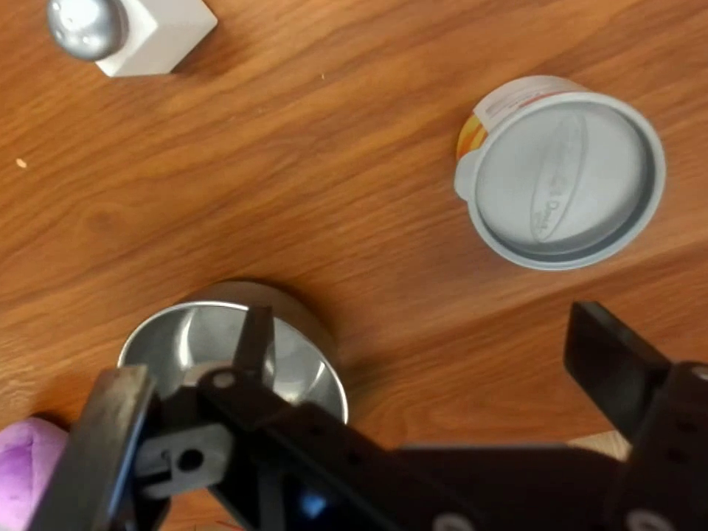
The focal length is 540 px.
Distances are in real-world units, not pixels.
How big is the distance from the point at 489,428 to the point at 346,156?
0.19 m

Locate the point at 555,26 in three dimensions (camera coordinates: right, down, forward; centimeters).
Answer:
(8.6, -10.3, 23.8)

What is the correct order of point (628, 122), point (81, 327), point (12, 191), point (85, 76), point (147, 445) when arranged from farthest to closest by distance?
point (81, 327) > point (12, 191) > point (85, 76) > point (628, 122) > point (147, 445)

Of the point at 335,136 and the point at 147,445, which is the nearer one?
the point at 147,445

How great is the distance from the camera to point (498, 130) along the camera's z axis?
19.6cm

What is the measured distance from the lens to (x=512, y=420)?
32.7cm

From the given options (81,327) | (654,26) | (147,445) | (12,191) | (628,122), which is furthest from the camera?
(81,327)

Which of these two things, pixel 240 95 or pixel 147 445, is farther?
pixel 240 95

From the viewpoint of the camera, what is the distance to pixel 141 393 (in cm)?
10.4

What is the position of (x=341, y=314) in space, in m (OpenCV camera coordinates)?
(-0.007, 0.028, 0.310)

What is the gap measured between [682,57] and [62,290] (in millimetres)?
346

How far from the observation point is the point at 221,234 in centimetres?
29.6

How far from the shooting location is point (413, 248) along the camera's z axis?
288 mm

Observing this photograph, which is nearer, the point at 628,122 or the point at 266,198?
the point at 628,122

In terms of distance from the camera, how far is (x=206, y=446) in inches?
4.33

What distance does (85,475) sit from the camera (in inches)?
3.32

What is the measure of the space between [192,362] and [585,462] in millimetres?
278

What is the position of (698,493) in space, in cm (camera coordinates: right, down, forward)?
(4.8, 3.2, 7.7)

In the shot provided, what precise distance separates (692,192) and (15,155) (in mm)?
346

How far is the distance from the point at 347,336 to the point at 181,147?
139mm

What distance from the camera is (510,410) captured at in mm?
325

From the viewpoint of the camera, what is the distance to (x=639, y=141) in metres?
0.19

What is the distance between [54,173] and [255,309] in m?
0.21
